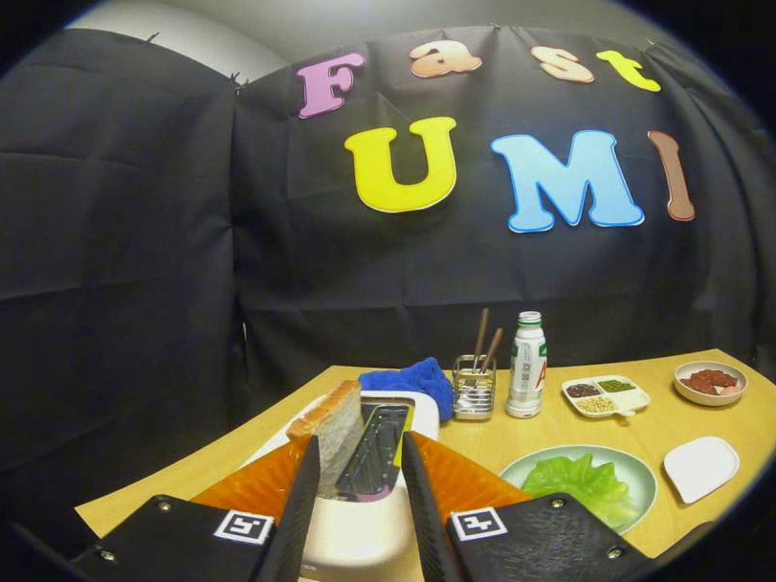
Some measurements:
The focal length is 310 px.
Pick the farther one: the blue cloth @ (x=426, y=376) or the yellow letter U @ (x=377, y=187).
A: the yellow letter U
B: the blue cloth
A
